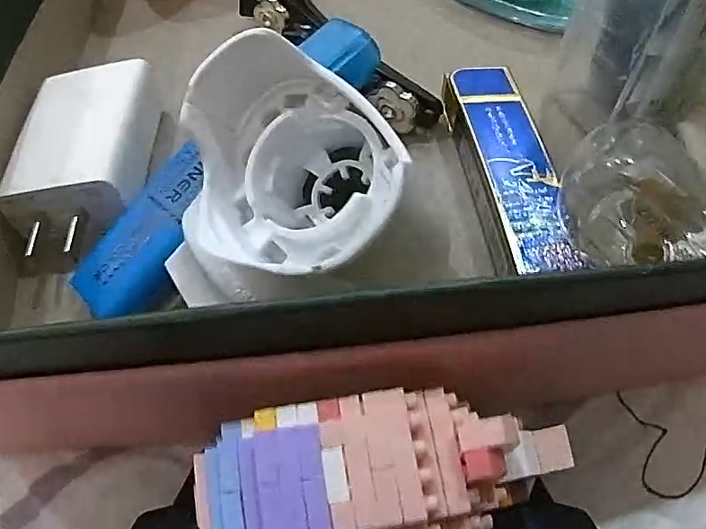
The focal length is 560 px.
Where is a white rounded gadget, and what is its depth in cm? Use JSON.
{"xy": [307, 165], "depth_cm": 11.1}
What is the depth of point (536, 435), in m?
0.088
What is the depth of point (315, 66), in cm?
10.1
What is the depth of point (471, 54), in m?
0.175
